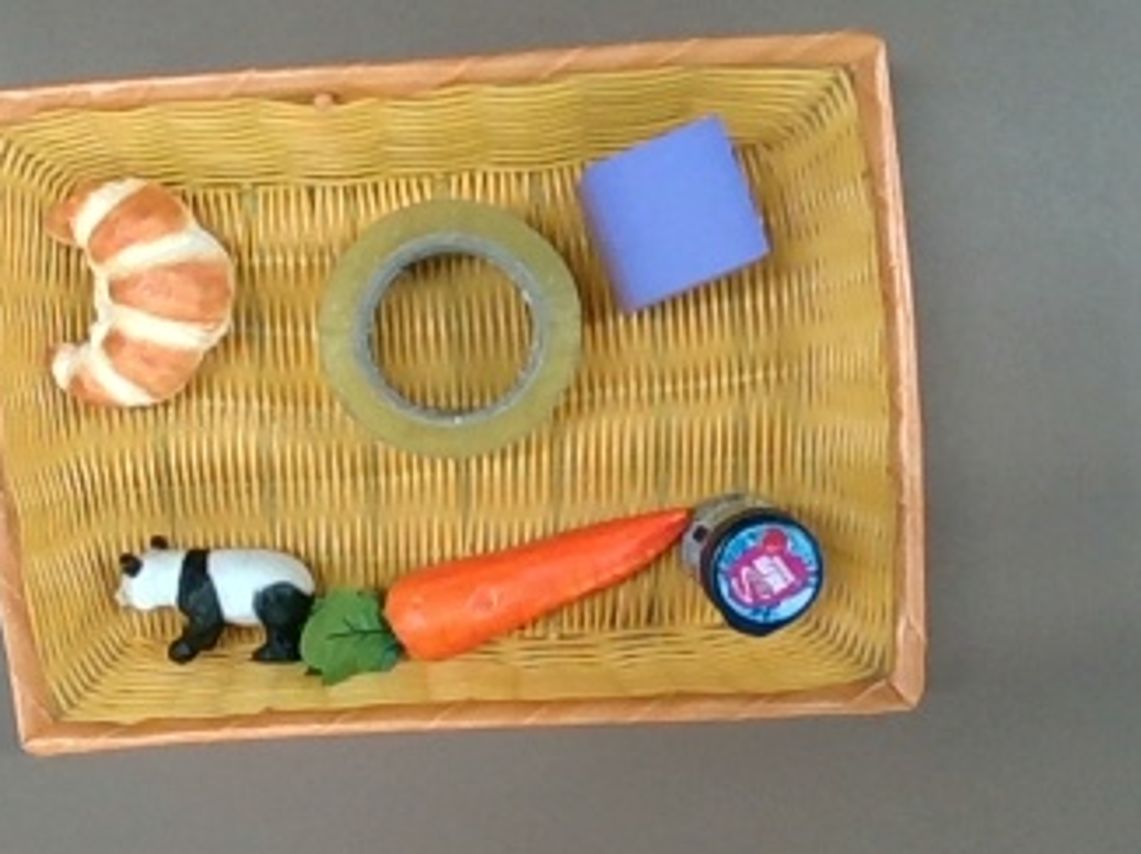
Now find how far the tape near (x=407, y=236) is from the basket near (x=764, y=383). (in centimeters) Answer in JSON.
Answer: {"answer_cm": 17.7}
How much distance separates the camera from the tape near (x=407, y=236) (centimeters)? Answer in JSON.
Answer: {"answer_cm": 58.8}
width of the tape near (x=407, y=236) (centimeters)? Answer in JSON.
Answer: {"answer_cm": 11.2}
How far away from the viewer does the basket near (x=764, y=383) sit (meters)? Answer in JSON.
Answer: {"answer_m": 0.622}
